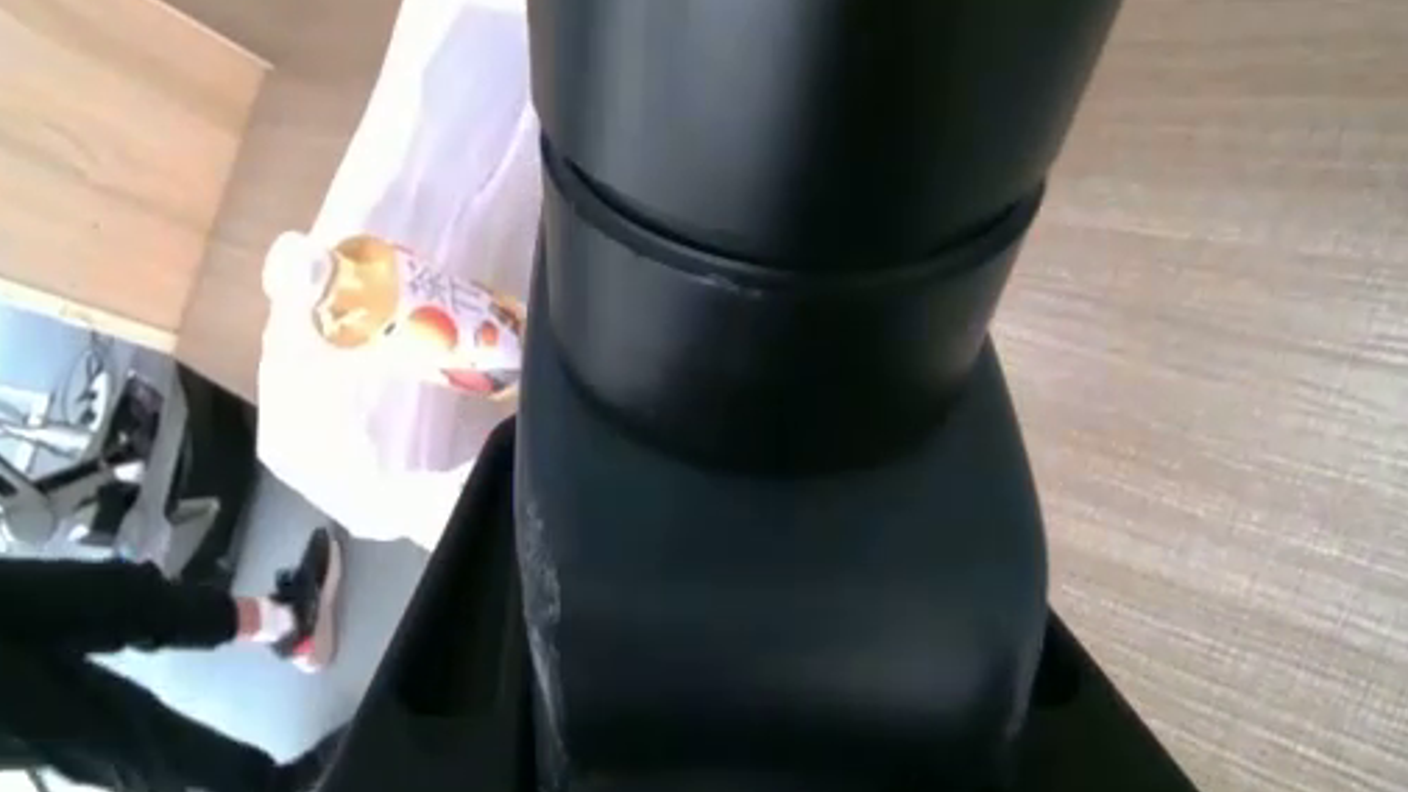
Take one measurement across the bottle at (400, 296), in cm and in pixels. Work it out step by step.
True span ≈ 5.9 cm
Endpoints: (381, 353), (414, 258)
Span in pixels = √((414 − 381)² + (353 − 258)²) = 101 px
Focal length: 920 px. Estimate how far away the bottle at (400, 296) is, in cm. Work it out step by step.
Depth = focal length × true span ÷ span in pixels = 920 × 5.9 ÷ 101 = 53.7 cm
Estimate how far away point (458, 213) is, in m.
0.630
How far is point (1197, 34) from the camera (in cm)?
41.1
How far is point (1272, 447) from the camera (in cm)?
35.4
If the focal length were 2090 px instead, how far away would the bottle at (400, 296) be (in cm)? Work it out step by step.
Depth = focal length × true span ÷ span in pixels = 2090 × 5.9 ÷ 101 = 122.1 cm
